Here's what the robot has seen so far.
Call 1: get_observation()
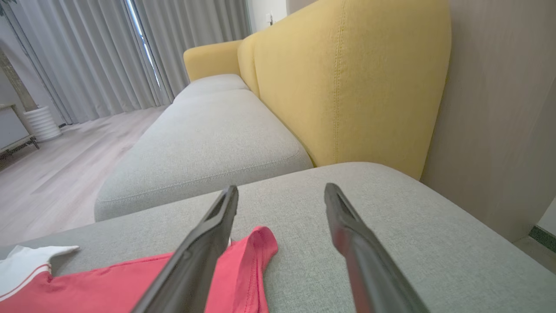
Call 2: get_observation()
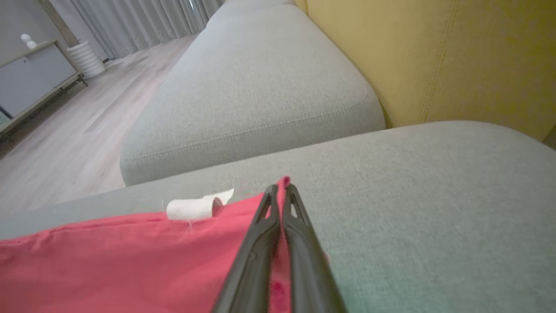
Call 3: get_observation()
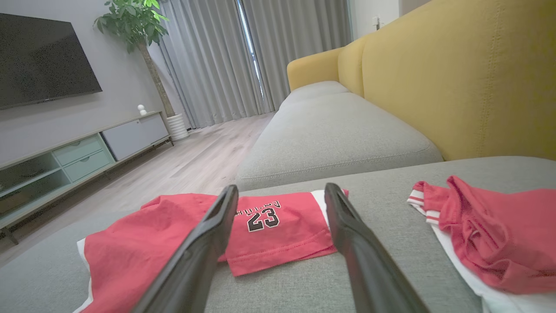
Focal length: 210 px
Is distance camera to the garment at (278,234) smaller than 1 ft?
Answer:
Yes
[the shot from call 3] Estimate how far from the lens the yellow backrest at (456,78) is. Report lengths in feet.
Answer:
1.5
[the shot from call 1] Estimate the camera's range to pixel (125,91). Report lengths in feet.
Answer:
9.8
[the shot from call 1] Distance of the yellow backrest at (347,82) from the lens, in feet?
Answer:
1.4
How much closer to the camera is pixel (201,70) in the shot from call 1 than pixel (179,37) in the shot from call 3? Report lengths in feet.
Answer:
3.0
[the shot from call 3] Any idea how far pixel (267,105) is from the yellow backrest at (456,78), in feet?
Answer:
10.9
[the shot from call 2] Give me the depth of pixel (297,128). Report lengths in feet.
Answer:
1.2
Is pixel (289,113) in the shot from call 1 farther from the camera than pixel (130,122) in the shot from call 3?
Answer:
No
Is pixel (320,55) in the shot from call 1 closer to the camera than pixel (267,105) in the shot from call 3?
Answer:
Yes
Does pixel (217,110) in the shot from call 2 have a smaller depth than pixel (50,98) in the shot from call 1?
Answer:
Yes
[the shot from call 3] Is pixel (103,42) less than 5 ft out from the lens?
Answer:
No
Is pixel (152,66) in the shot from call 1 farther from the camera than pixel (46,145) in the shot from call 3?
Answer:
Yes
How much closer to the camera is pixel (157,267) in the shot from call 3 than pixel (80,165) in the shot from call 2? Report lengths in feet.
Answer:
3.0
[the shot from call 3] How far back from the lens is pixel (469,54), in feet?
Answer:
1.3
